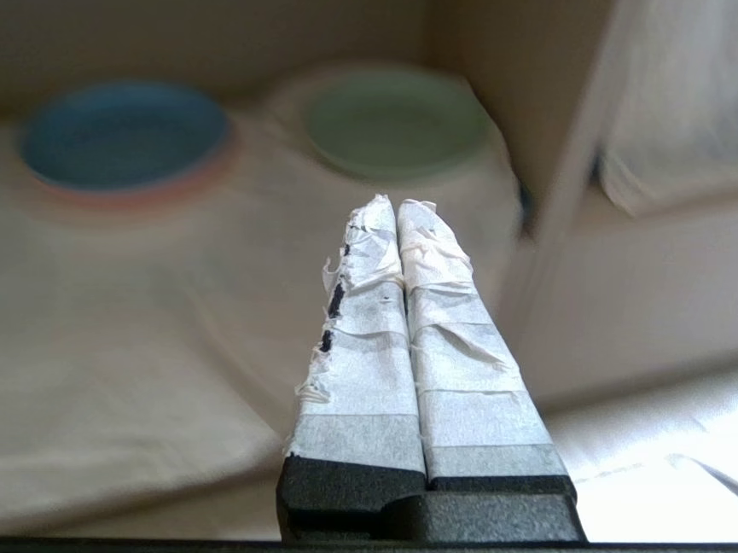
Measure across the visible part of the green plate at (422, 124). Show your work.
Real size ≈ 19.1 cm
Endpoints: (306, 130), (488, 122)
Size in pixels = sqrt((488 - 306)^2 + (130 - 122)^2) = 182 px
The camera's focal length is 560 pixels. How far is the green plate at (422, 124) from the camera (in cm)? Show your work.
Distance = focal length * real size / size in pixels = 560 * 19.1 / 182 = 58.8 cm
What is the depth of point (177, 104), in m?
0.587
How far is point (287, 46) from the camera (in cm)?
73.0
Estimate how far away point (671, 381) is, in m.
0.916
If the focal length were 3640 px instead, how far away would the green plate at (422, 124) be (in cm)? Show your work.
Distance = focal length * real size / size in pixels = 3640 * 19.1 / 182 = 382.0 cm
